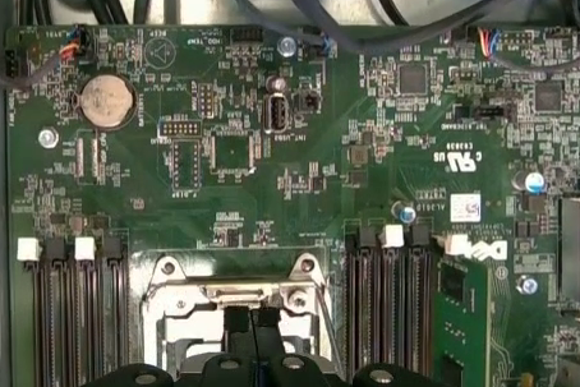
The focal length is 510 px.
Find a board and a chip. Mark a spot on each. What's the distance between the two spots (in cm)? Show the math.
Board: at (251, 157), depth ≈ 20.3 cm
Chip: at (413, 82), depth ≈ 20.6 cm
Gap across the image ≈ 7.3 cm
Depth gap = 20.6 − 20.3 = 0.3 cm
Distance = √(gap across the image² + depth gap²) = √(7.3² + 0.3²) = 7.3 cm
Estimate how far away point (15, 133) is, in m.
0.198
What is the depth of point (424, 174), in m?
0.207
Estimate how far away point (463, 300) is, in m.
0.184
